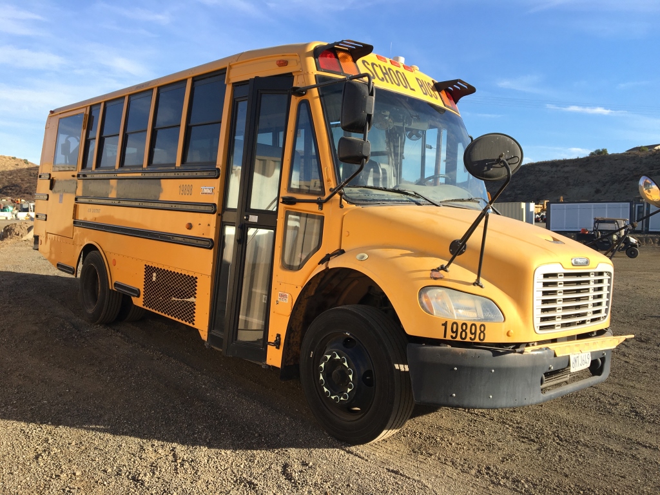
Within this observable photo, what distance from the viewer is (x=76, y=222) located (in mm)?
7539

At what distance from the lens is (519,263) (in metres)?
3.29

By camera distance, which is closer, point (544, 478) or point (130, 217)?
point (544, 478)

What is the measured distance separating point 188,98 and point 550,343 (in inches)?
161

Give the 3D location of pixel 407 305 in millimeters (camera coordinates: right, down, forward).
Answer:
(464, 348, 3252)

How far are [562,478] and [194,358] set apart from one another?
3.77 meters

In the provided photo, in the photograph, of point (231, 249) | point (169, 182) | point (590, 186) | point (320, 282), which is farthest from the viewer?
point (590, 186)

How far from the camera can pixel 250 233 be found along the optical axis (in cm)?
458

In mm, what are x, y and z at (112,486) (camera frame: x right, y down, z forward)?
(-1238, 1362, 3070)

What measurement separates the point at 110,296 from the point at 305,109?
400 cm

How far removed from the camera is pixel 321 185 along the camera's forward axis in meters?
4.03

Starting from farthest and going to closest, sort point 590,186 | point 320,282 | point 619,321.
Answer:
point 590,186
point 619,321
point 320,282

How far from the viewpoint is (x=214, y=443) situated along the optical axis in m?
3.67

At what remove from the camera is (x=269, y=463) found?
3387 millimetres

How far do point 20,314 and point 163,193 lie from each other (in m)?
3.24

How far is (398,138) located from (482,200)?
959 millimetres

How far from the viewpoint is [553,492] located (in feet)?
10.2

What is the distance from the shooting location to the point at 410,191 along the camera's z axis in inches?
166

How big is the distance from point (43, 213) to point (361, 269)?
7103 mm

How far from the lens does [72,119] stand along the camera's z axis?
8.01 meters

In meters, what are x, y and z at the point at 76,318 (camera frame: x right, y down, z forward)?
(-3.46, 0.97, 7.37)

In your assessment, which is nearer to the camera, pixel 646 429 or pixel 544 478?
pixel 544 478

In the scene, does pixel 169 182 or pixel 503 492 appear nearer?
pixel 503 492
